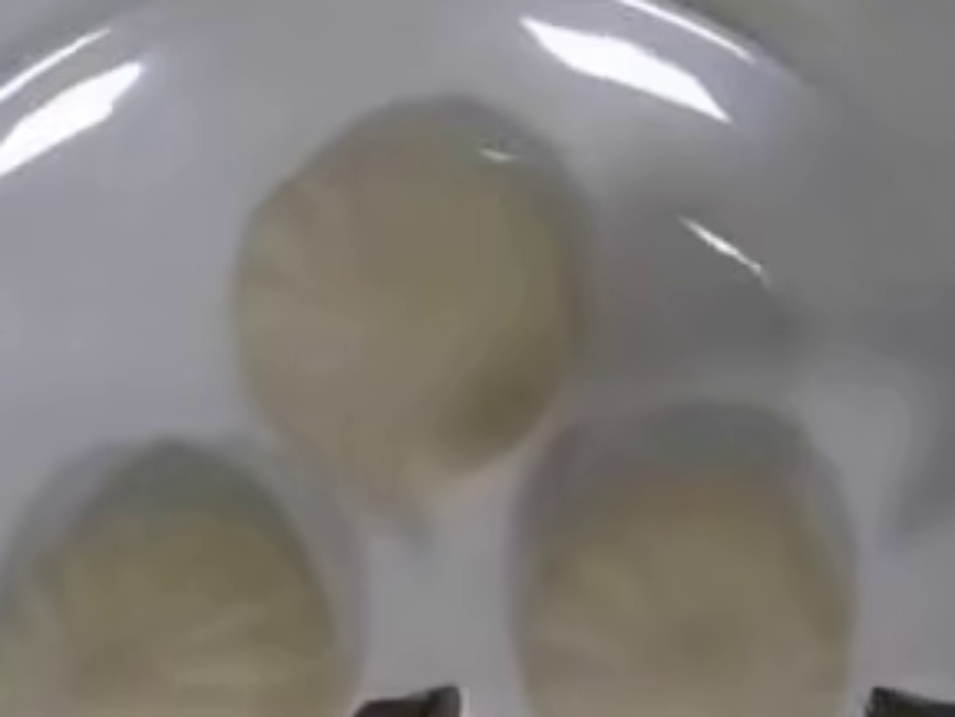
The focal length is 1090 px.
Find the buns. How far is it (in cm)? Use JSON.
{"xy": [679, 589], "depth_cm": 26.7}
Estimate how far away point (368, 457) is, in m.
0.262
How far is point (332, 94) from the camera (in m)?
0.254
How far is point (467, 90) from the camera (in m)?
0.257
